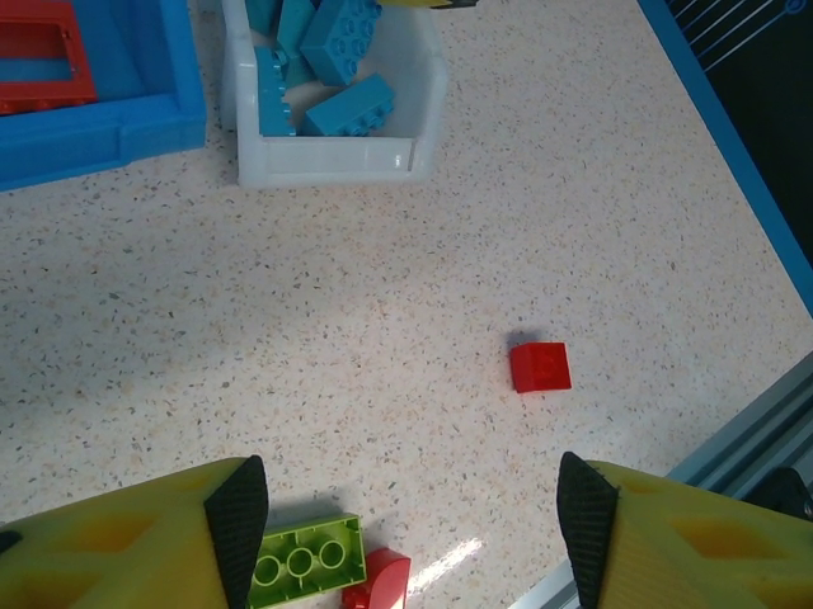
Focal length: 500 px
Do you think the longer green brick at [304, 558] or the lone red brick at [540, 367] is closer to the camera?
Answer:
the longer green brick
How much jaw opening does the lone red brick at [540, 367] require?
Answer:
3.8 cm
